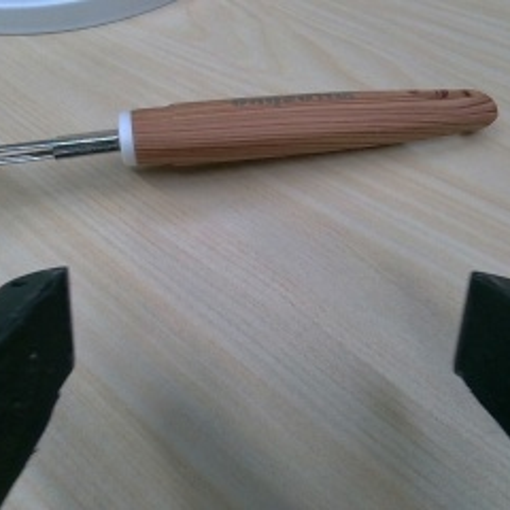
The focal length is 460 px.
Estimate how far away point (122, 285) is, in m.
0.136
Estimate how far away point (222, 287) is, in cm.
13.4
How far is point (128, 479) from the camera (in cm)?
11.0
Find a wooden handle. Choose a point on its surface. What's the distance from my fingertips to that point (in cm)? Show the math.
Where the fingertips would meet: at (255, 282), depth ≈ 11.2 cm
Wooden handle: at (253, 128), depth ≈ 13.9 cm
Ahead = object depth − fingertip depth = 13.9 − 11.2 = 2.7 cm
Right of the fingertips ≈ 0.2 cm
Down from the fingertips ≈ -4.5 cm
Total distance = √(ahead² + right² + down²) = √(2.7² + 0.2² + (-4.5)²) = 5.3 cm
